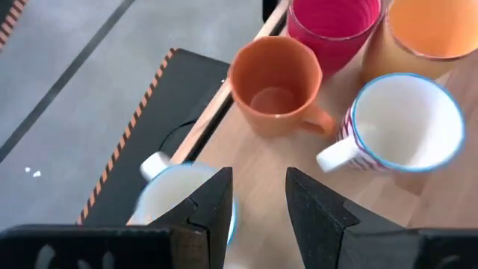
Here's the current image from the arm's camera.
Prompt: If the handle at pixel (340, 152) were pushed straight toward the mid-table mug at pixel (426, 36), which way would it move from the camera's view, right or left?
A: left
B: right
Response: B

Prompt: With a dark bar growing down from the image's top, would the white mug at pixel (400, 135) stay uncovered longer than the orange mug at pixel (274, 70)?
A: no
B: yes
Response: B

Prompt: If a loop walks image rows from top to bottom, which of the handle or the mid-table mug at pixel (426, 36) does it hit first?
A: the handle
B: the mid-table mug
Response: B

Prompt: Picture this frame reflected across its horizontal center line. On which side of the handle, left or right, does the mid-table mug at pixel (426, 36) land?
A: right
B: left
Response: A

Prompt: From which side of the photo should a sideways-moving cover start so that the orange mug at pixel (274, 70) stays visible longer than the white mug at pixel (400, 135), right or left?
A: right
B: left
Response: A

